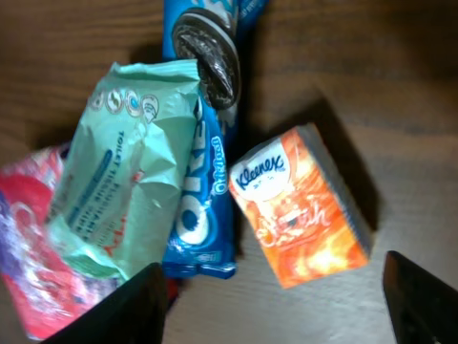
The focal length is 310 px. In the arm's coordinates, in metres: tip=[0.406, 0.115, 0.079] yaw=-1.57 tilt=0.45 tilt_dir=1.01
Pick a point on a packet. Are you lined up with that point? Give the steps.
Packet: pixel (286, 186)
Going straight down, the gripper lands at: (312, 222)
Error right in the image: about -0.013 m
Error up in the image: about 0.016 m
Image right, in the arm's axes = (cos(yaw), sin(yaw)) = (cos(-1.57), sin(-1.57)) = (0.001, -1.000)
Image up, in the arm's axes = (-sin(yaw), cos(yaw)) = (1.000, 0.001)
Move = error right * image right + error up * image up = -0.013 * (0.001, -1.000) + 0.016 * (1.000, 0.001) = (0.016, 0.013) m
New position = tip + move = (0.406, 0.115) + (0.016, 0.013) = (0.422, 0.128) m
Length of the move = sqrt(0.016^2 + 0.013^2) = 0.021 m
Lined up (within 0.02 m)? 0.021 >= 0.02, so no
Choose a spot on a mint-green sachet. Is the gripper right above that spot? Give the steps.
Mint-green sachet: pixel (117, 195)
Going straight down, the gripper lands at: (312, 222)
Error right in the image: about -0.094 m
Error up in the image: about 0.010 m
Image right, in the arm's axes = (cos(yaw), sin(yaw)) = (cos(-1.57), sin(-1.57)) = (0.001, -1.000)
Image up, in the arm's axes = (-sin(yaw), cos(yaw)) = (1.000, 0.001)
Move = error right * image right + error up * image up = -0.094 * (0.001, -1.000) + 0.010 * (1.000, 0.001) = (0.010, 0.094) m
New position = tip + move = (0.406, 0.115) + (0.010, 0.094) = (0.416, 0.209) m
Length of the move = sqrt(0.010^2 + 0.094^2) = 0.095 m
Lined up (within 0.02 m)? 0.095 >= 0.02, so no
